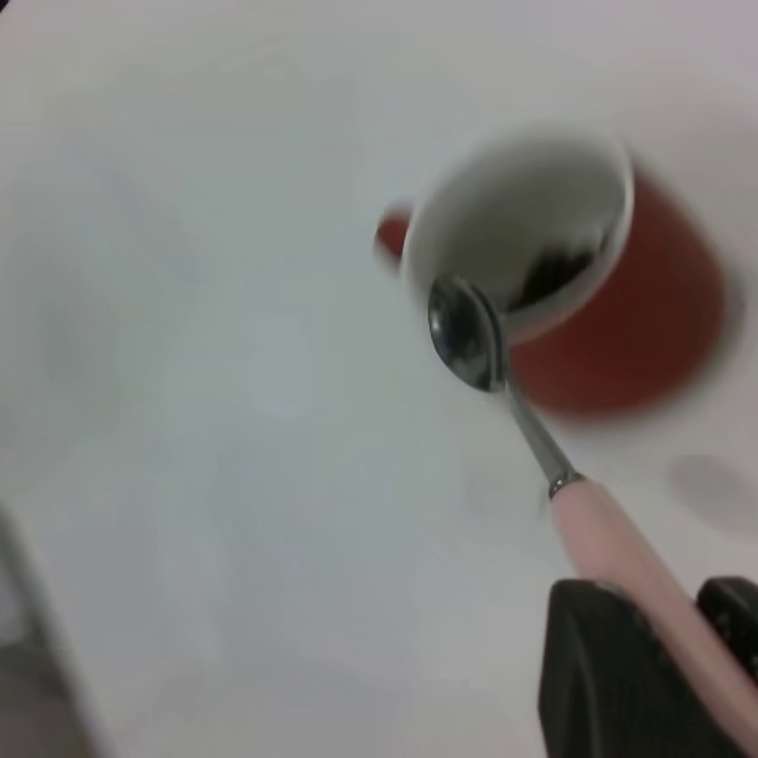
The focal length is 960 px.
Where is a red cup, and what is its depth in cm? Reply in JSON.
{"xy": [607, 346], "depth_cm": 30.3}
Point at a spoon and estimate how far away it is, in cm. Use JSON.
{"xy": [474, 332], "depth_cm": 20.5}
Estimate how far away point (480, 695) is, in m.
0.353
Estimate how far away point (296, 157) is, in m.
0.517
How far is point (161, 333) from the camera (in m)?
0.538
